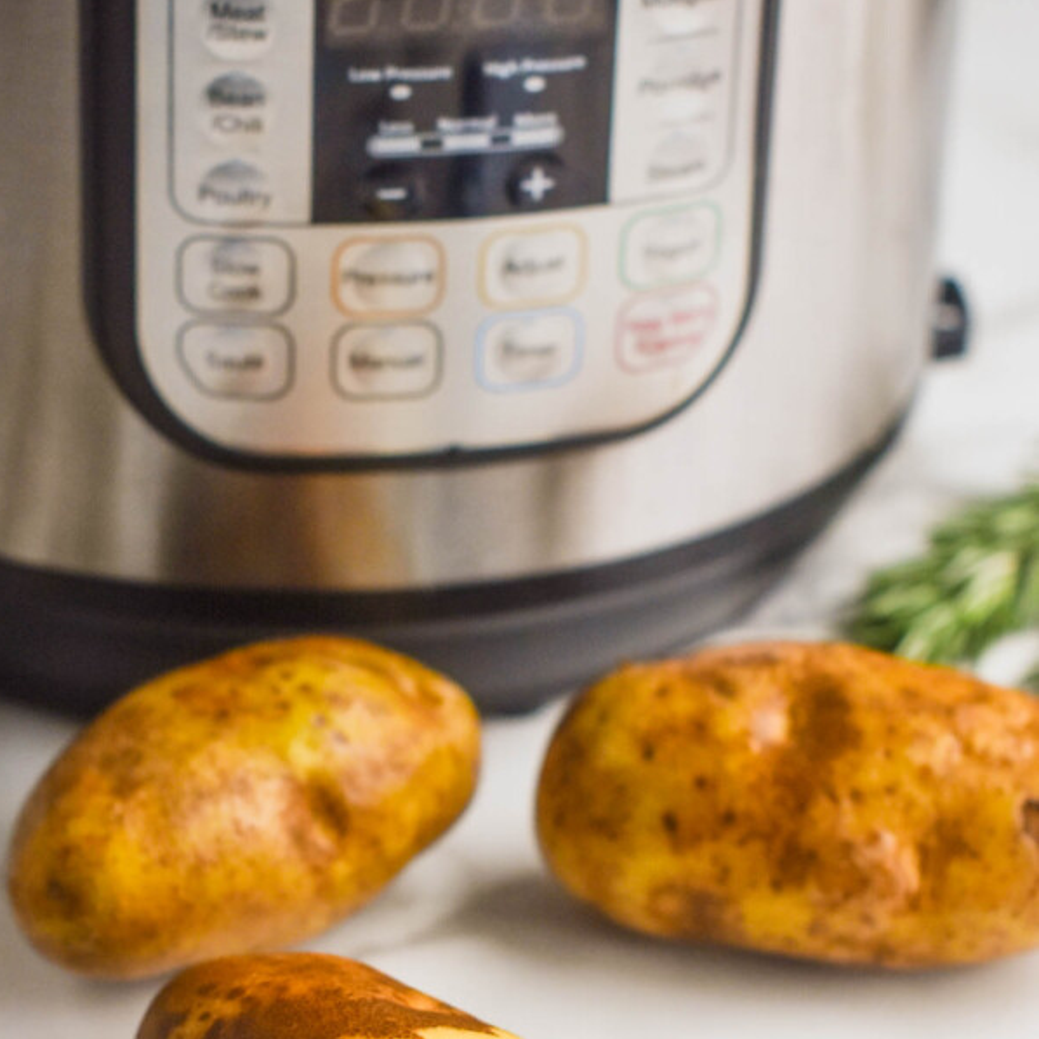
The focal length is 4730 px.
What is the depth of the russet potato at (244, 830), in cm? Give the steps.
Opposite edges: (8, 883), (480, 727)
True size ≈ 9.7 cm
Size in pixels = sqrt((480 - 8)^2 + (883 - 727)^2) = 497 px
Distance = focal length * true size / size in pixels = 4730 * 9.7 / 497 = 92.3 cm
